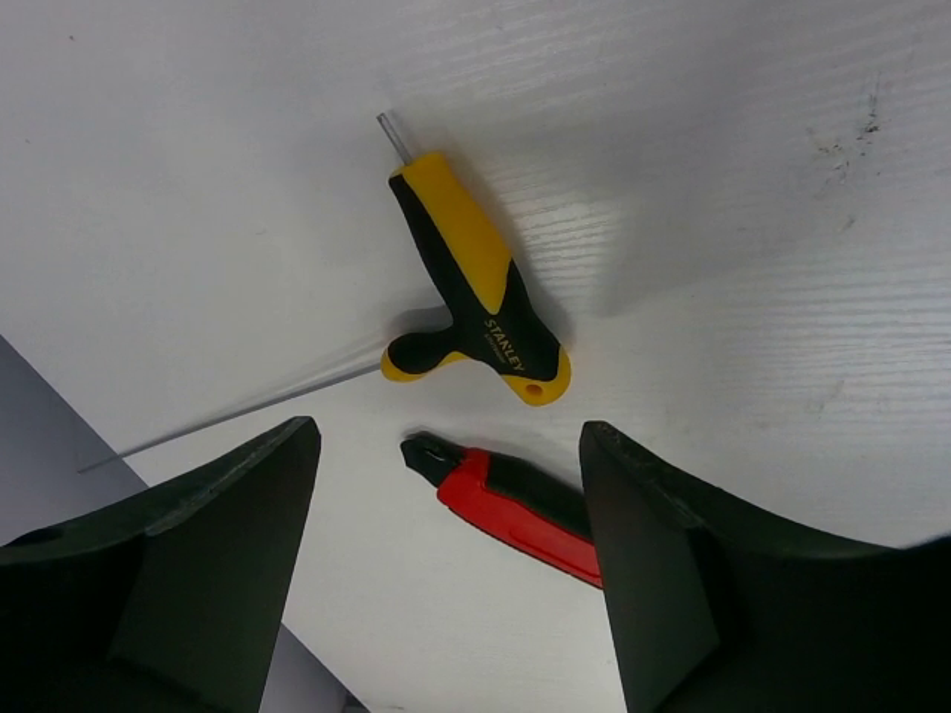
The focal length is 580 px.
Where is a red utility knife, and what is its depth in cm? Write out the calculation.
Position in the image: (497, 490)
Endpoints: (491, 534), (528, 464)
Span in the image = sqrt((528 - 491)**2 + (534 - 464)**2) = 79 px
Physical span ~ 2.9 cm
Depth = focal length * physical span / span in the image = 580 * 2.9 / 79 = 21.3 cm
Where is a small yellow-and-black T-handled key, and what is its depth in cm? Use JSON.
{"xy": [497, 330], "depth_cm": 15.5}
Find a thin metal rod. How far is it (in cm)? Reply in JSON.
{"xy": [388, 127], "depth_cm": 13.8}
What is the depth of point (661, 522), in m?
0.088
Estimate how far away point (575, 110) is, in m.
0.128
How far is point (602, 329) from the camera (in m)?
0.166
